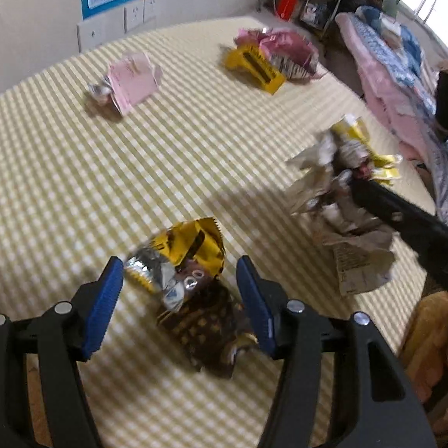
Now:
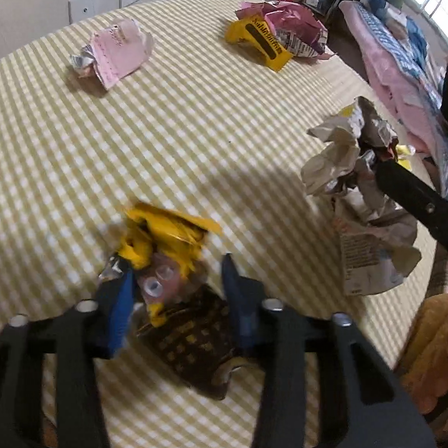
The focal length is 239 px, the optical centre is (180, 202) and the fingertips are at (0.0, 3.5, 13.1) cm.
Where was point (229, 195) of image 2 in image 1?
[230, 206]
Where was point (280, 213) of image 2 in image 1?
[275, 222]
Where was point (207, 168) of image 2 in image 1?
[210, 184]
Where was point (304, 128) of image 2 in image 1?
[296, 145]
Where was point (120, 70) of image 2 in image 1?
[133, 97]
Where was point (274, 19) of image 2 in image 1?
[269, 45]
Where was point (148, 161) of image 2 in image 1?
[160, 178]
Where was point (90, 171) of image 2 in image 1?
[111, 187]
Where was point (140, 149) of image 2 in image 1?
[153, 168]
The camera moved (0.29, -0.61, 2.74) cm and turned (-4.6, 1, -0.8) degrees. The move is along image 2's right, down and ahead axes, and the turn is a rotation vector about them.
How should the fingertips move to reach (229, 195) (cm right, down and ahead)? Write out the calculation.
Match in image 1: (230, 206)
Lens distortion: small
With the camera's turn undone = (230, 206) rotated by (4.6, -1, 0.8) degrees = (226, 187)
Shift in y = 187 - 195 = -8 px, too small to triangulate
Depth by eye ≈ 15.8 cm
Right of the camera = (x - centre x) × depth / focal length = (229 - 180) × 15.8 / 239 = 3.2 cm
Down from the camera = (y - centre y) × depth / focal length = (195 - 202) × 15.8 / 239 = -0.5 cm
From the fingertips = (right, down, depth) - fingertips = (3.2, -0.5, 15.8) - (0.0, 3.5, 13.1) = (3.2, -4.0, 2.7) cm
Between the fingers? no
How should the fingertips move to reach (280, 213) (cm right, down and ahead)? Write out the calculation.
Match in image 1: (275, 222)
Lens distortion: too large to triangulate
Depth by eye ≈ 16.1 cm
Right of the camera ≈ 7.2 cm
Down from the camera ≈ 0.8 cm
From the fingertips = (right, down, depth) - fingertips = (7.2, 0.8, 16.1) - (0.0, 3.5, 13.1) = (7.2, -2.7, 3.0) cm
Between the fingers? no
